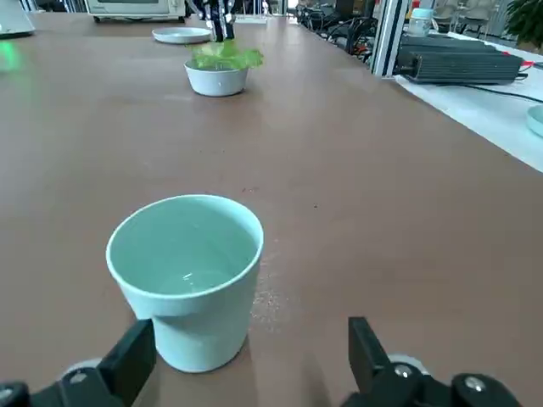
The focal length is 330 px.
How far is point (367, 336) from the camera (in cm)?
12.1
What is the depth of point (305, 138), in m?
0.465
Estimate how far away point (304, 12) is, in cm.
143.5
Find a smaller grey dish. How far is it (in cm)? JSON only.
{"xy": [216, 84], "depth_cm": 57.5}
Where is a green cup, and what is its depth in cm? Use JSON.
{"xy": [182, 263], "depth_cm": 21.8}
